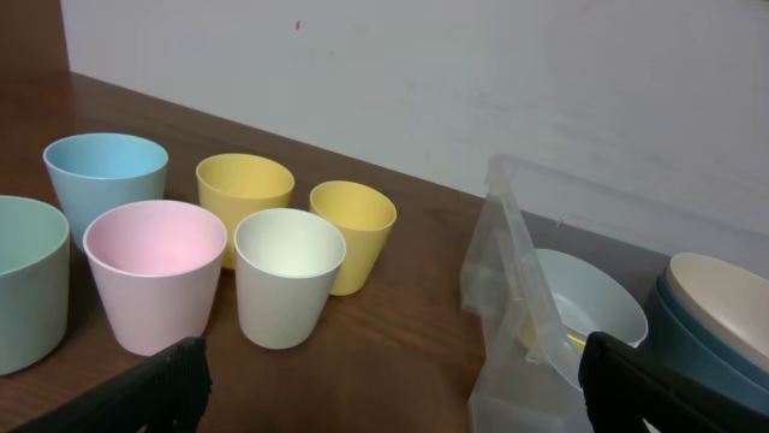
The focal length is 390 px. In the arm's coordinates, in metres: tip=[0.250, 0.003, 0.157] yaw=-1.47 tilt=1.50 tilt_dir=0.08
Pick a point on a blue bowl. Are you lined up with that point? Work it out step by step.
Blue bowl: at (671, 343)
Spot straight below the gripper: below the image
Gap right in the image: about 0.282 m
Gap up in the image: about 0.163 m
Image right, in the arm's axes = (cos(yaw), sin(yaw)) = (cos(-1.47), sin(-1.47)) = (0.101, -0.995)
Image up, in the arm's axes = (-sin(yaw), cos(yaw)) = (0.995, 0.101)
Move = gap right * image right + gap up * image up = 0.282 * (0.101, -0.995) + 0.163 * (0.995, 0.101) = (0.191, -0.264) m
Goal = tip + move = (0.250, 0.003) + (0.191, -0.264) = (0.441, -0.261) m
Distance to move = sqrt(0.191^2 + (-0.264)^2) = 0.326 m
Lined up (within 0.02 m)? 0.326 >= 0.02, so no
